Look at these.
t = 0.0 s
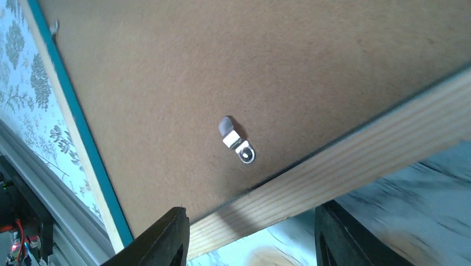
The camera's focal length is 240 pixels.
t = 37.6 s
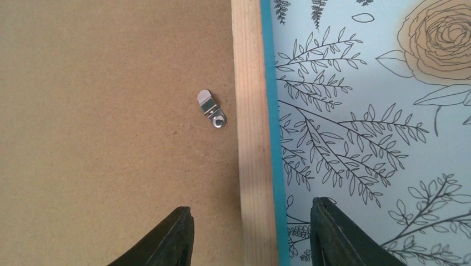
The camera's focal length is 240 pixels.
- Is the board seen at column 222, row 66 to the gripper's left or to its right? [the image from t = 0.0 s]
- left
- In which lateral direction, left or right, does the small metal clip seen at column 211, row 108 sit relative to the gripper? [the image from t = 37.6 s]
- left
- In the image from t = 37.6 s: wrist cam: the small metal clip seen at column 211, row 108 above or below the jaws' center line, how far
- up 3.1 cm
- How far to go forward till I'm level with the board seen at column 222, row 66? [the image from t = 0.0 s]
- 4.7 cm
